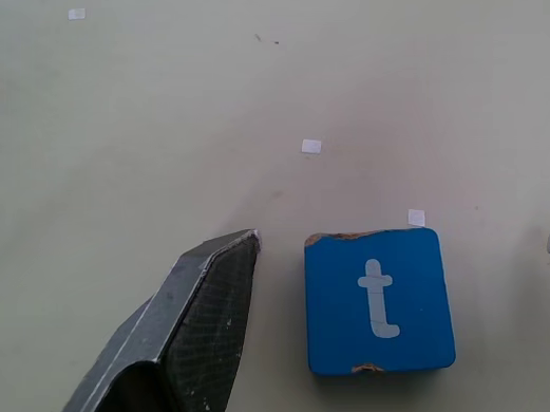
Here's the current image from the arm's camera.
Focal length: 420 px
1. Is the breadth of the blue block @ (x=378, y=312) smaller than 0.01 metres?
no
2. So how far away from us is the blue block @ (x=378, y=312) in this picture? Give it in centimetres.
approximately 8.9 centimetres
